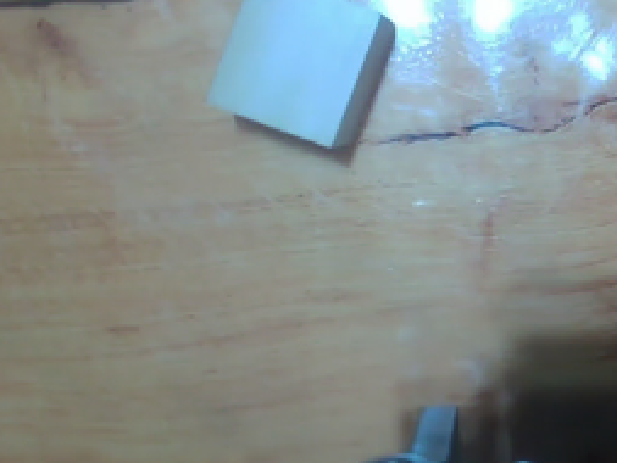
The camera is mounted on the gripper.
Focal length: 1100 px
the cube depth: 38 cm
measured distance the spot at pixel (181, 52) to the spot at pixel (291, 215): 8 cm
